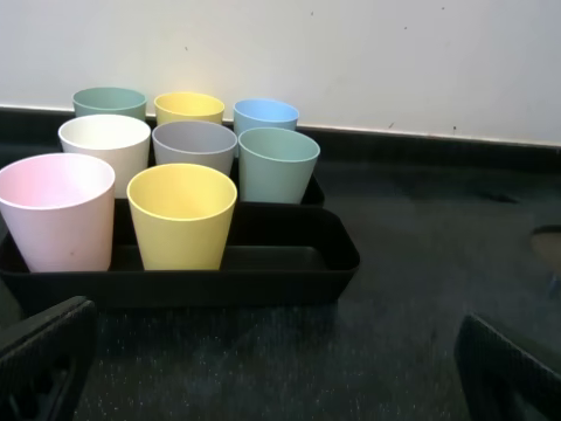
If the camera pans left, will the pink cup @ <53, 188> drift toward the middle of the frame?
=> yes
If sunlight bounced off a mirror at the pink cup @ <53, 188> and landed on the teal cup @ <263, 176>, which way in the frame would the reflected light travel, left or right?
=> right
